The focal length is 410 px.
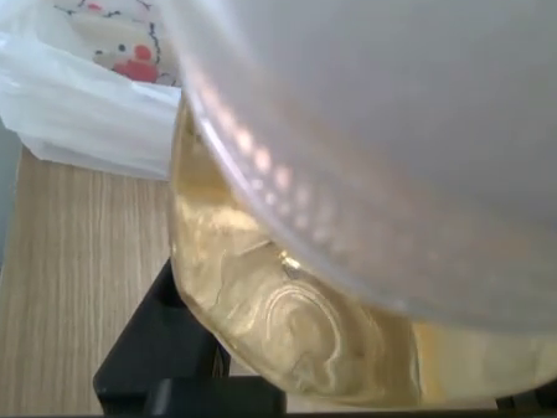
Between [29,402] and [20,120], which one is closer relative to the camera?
[29,402]

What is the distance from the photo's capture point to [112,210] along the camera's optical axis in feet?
1.09

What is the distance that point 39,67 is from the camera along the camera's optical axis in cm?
28.5

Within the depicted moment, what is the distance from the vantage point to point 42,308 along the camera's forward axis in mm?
275

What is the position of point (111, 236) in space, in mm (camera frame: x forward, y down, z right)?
(318, 20, -126)

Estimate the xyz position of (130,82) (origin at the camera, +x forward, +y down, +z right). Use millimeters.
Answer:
(310, -95, -110)

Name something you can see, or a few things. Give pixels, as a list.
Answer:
- bottle (324, 304)

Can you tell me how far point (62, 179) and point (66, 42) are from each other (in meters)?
0.12

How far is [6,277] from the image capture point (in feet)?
0.92

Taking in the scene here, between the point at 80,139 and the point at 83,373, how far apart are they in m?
0.17

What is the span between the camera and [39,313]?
27.2 centimetres

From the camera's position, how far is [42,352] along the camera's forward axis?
0.848 feet

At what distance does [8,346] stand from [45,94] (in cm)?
16.8

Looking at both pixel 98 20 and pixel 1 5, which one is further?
pixel 98 20

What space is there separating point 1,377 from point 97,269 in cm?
8.2

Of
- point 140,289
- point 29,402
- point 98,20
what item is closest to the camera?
point 29,402

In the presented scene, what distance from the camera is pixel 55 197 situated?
0.33 metres

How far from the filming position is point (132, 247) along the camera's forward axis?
0.32 meters
